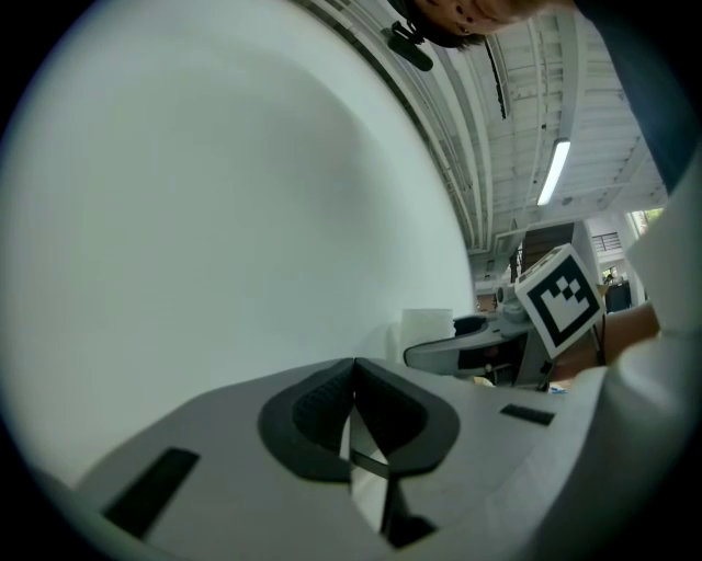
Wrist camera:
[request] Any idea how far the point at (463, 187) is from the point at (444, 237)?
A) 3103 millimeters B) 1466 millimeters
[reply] B) 1466 millimeters
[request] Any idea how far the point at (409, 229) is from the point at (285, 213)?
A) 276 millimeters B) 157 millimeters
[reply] A) 276 millimeters
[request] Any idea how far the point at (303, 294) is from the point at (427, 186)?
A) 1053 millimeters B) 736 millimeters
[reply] B) 736 millimeters
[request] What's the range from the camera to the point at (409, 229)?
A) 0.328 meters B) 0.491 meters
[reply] A) 0.328 meters
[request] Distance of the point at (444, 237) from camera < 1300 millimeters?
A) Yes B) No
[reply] A) Yes
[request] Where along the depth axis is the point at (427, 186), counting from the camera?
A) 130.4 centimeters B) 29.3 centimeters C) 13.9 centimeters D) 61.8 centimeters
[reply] D) 61.8 centimeters
